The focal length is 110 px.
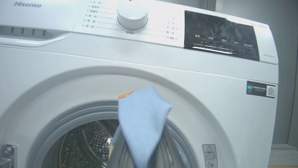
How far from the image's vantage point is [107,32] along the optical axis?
192mm

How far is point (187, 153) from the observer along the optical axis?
205 millimetres

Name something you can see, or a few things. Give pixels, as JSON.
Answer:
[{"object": "blue fabric", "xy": [142, 123]}]

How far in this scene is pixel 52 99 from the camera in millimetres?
184

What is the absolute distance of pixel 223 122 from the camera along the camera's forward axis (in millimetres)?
198

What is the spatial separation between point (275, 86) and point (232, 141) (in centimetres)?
13.8

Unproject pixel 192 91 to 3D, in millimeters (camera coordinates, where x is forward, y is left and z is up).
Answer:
(195, -74, -17)

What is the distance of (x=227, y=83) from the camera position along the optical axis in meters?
0.203

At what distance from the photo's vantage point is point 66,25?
0.612 ft

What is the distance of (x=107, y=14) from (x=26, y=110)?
0.212 metres

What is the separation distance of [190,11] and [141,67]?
149 mm

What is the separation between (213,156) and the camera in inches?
8.34

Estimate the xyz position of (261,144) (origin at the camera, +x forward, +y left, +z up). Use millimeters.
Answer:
(204, -212, -119)

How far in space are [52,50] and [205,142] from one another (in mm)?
309

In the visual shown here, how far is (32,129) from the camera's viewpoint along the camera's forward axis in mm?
183
